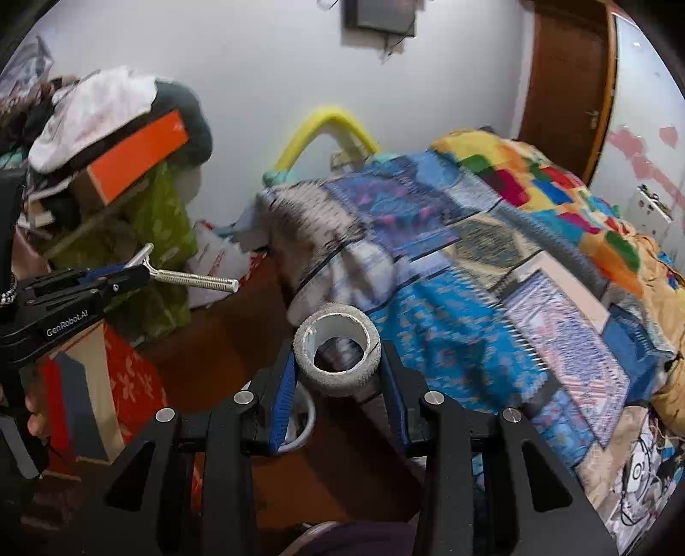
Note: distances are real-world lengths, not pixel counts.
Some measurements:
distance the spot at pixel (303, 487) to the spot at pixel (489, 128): 101.0 inches
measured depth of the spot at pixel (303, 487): 21.5 inches
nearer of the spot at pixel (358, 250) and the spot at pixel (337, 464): the spot at pixel (358, 250)
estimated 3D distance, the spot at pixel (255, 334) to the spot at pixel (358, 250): 23.8 inches
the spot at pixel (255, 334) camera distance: 34.6 inches
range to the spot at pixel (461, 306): 14.2 inches
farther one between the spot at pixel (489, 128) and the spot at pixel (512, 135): the spot at pixel (512, 135)
